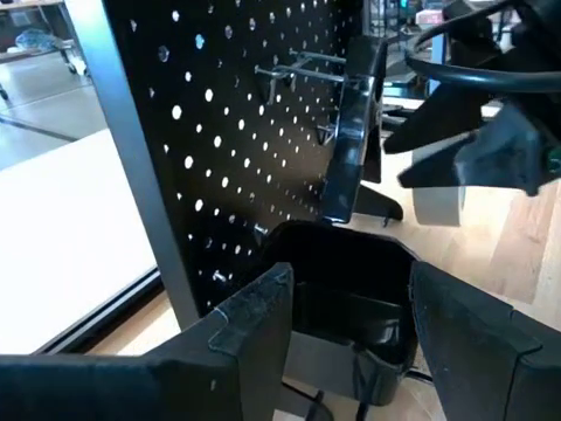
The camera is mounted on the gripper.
| Euclidean distance to the black bin at <352, 357> from fingertips (millimeters) | 91 |
